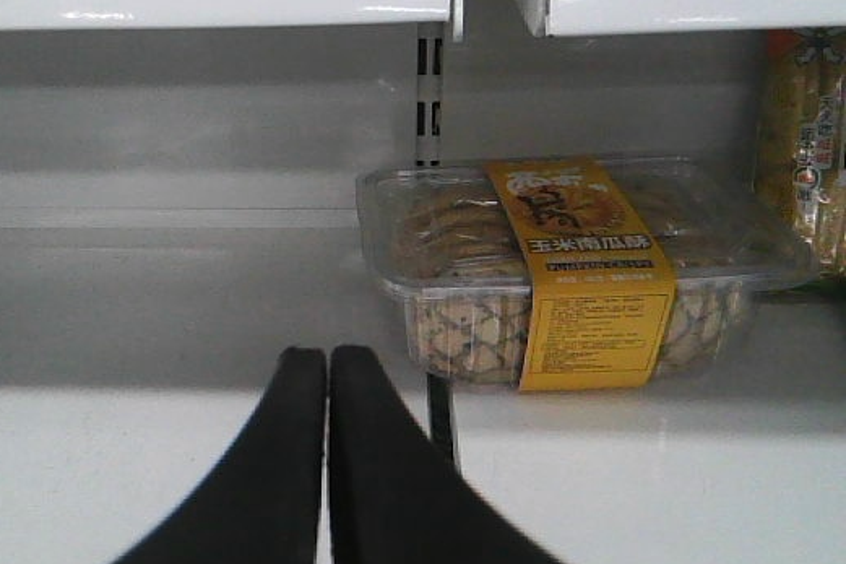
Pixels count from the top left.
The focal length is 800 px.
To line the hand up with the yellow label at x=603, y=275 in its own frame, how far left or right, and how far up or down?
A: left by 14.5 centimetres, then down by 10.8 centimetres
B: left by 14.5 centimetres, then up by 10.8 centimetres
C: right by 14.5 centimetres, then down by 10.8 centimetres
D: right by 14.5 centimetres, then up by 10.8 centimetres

C

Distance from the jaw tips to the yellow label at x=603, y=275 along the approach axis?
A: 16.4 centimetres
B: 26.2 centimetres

B

